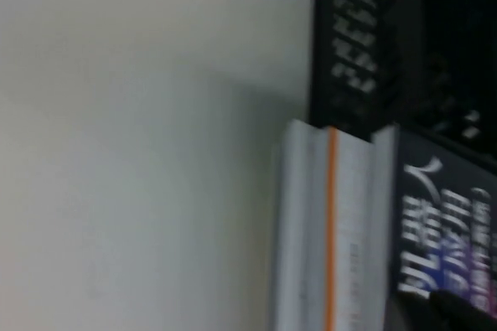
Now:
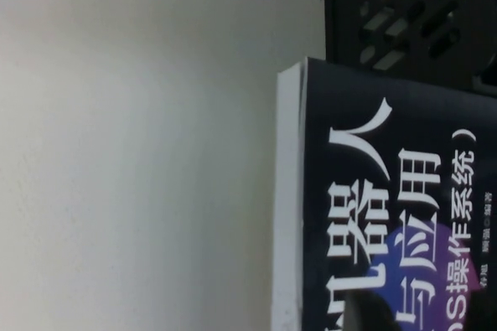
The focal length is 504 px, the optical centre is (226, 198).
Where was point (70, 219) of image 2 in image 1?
[85, 189]
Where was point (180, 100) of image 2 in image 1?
[182, 123]
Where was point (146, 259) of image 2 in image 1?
[140, 234]
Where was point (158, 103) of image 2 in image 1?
[165, 121]
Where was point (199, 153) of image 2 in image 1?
[192, 164]
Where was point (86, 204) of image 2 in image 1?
[99, 180]
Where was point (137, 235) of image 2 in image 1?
[135, 213]
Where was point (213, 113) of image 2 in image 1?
[207, 138]
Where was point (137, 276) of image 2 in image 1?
[130, 245]
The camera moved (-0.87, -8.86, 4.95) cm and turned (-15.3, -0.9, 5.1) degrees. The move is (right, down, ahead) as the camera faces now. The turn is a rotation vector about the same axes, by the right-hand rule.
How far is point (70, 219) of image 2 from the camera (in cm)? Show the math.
In image 1: (85, 189)
Lens distortion: small
With the camera's turn undone = (85, 189) rotated by (15.3, 0.9, -5.1) degrees = (82, 64)
Shift in y = 64 - 219 = -155 px
Pixels from centre = 64 - 198 = -134 px
Depth = (focal length * move down - pixels from centre * move ahead) / shift = (504 * (-8.86) - (-134) * 4.95) / (-155) = (-4465.44 - (-663.3)) / (-155) = -3802.14 / (-155) = 24.5 cm
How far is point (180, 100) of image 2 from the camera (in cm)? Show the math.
In image 1: (182, 123)
Lens distortion: small
With the camera's turn undone = (182, 123) rotated by (15.3, 0.9, -5.1) degrees = (174, -19)
Shift in y = -19 - 100 = -119 px
Pixels from centre = -19 - 198 = -217 px
Depth = (focal length * move down - pixels from centre * move ahead) / shift = (504 * (-8.86) - (-217) * 4.95) / (-119) = (-4465.44 - (-1074.15)) / (-119) = -3391.29 / (-119) = 28.5 cm
